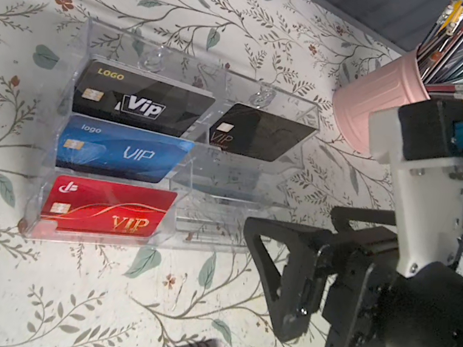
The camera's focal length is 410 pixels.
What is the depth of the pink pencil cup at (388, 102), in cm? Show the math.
Physical size ≈ 10.8 cm
Edge pixels: (339, 128), (423, 85)
Apparent size = √((423 − 339)² + (128 − 85)²) = 94 px
Distance from the camera = focal length × physical size ÷ apparent size = 410 × 10.8 ÷ 94 = 47.1 cm
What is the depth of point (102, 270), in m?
0.290
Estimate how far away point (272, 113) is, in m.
0.300
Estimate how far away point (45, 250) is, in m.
0.272
